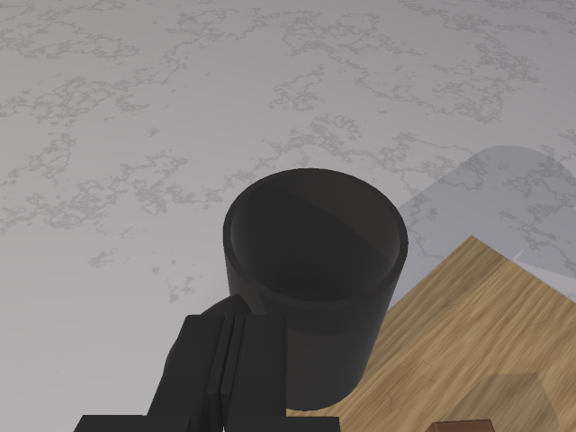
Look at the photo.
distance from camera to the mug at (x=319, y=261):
22.9 centimeters.
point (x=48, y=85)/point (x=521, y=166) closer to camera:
Point (x=521, y=166).
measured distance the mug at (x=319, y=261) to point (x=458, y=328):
8.7 centimeters.
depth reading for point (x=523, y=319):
24.5 centimeters.
